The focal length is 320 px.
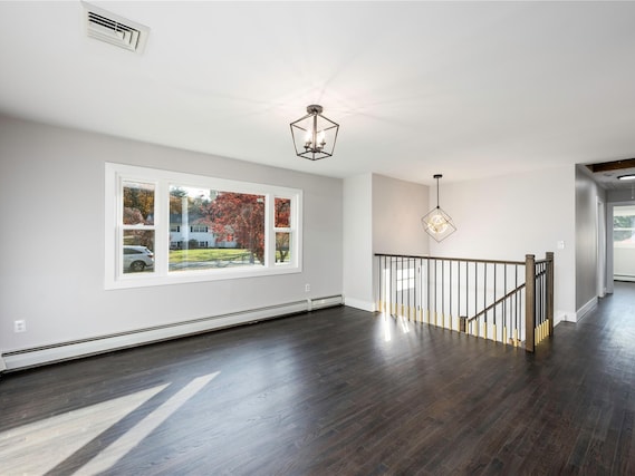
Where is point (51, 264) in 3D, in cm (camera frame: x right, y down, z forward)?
(-275, 28, 338)

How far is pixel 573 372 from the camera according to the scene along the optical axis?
300cm

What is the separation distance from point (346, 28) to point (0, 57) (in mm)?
2267

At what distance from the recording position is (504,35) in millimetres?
1781

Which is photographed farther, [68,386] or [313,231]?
[313,231]

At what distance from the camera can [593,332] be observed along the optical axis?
4.21 m

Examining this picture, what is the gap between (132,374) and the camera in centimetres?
313

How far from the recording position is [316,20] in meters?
1.71

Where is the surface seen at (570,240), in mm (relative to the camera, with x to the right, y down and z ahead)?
(3973, 34, 4813)

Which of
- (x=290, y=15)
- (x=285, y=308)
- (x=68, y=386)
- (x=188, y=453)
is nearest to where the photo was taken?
(x=290, y=15)

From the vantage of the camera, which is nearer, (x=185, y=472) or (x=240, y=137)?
(x=185, y=472)

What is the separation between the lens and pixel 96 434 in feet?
7.23

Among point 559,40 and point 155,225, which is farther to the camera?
point 155,225

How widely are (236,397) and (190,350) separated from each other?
134 cm

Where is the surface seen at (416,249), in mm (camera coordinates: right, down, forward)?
(2080, 232, 6521)

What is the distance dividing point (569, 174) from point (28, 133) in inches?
276

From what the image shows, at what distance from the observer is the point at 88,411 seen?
2483 mm

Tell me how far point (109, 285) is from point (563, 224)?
6442 millimetres

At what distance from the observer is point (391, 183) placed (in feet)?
19.6

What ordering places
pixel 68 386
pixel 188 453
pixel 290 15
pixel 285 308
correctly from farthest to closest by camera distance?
pixel 285 308 → pixel 68 386 → pixel 188 453 → pixel 290 15

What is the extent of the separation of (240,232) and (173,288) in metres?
1.26

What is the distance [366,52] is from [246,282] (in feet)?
12.1

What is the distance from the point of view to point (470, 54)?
197 centimetres
